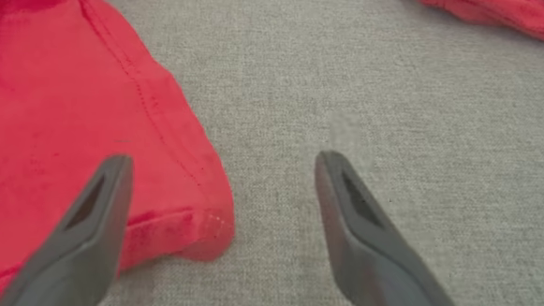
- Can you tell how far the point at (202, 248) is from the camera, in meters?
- 0.138 m
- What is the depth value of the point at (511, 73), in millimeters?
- 227 mm
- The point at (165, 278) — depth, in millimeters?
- 134 mm
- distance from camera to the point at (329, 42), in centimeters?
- 23.3 cm
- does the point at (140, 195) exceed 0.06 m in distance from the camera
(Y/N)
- Y
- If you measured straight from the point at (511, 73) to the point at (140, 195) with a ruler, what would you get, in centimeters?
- 18.6 cm
